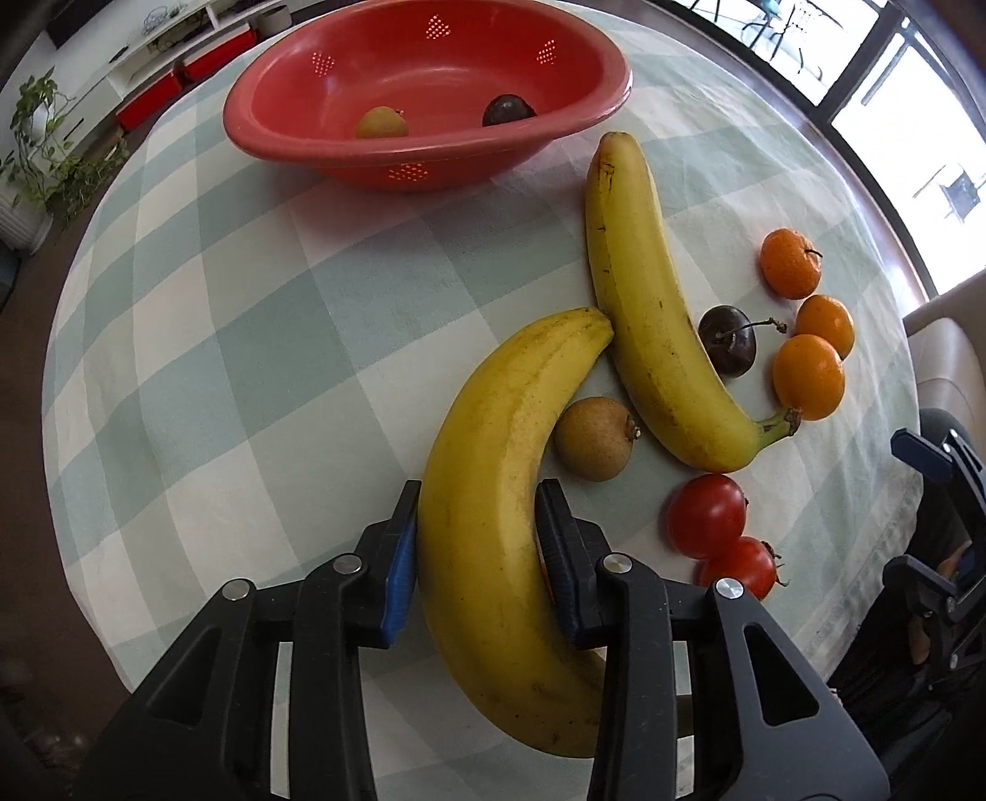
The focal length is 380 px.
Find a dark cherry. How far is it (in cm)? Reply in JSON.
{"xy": [728, 349], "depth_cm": 13.2}
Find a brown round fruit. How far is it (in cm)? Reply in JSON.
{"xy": [592, 438], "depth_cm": 12.2}
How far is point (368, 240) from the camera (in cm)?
15.9
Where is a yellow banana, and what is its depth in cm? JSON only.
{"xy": [493, 444], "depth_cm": 10.4}
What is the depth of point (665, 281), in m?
0.123
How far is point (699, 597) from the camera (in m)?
0.067
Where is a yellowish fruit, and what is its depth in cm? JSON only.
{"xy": [382, 124], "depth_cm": 15.1}
